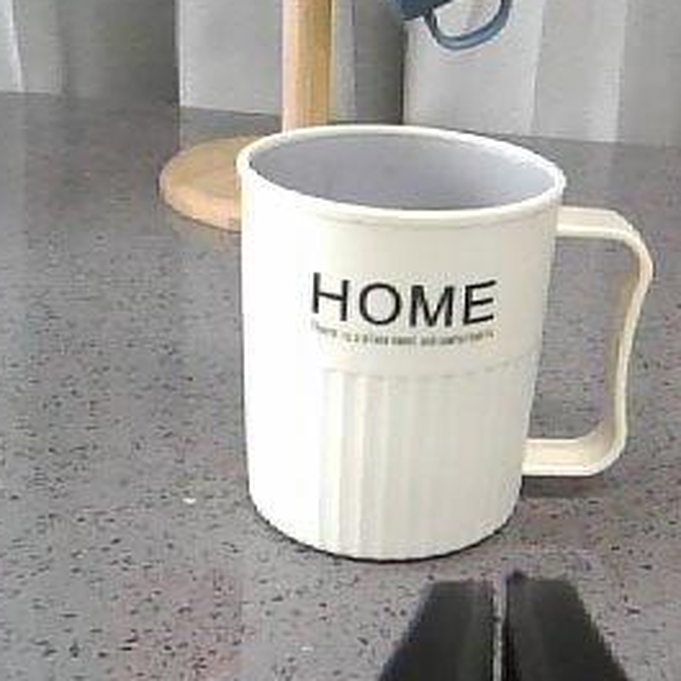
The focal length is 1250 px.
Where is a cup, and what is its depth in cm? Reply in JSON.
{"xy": [402, 242], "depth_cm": 28.6}
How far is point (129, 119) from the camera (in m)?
0.699
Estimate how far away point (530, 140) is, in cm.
73.3
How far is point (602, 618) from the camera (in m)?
0.315
